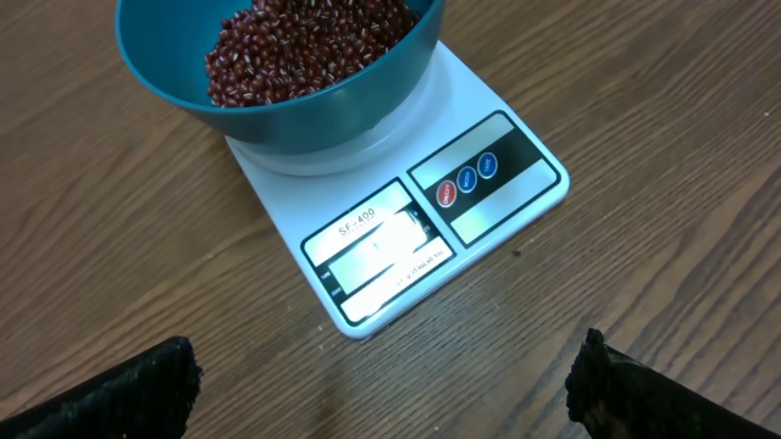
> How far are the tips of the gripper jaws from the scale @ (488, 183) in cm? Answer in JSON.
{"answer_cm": 14.9}
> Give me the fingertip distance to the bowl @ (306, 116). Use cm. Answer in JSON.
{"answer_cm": 10.9}
